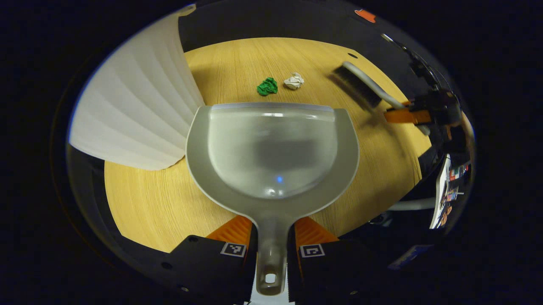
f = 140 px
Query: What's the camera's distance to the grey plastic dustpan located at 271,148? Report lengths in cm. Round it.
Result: 15 cm.
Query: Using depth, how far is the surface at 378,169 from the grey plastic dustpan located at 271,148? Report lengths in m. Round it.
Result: My estimate is 0.20 m.
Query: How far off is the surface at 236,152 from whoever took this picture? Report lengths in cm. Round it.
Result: I'd estimate 15 cm.
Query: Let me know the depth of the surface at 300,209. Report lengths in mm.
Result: 111 mm.
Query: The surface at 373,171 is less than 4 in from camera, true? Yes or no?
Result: no
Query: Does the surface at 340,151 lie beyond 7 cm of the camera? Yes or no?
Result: yes
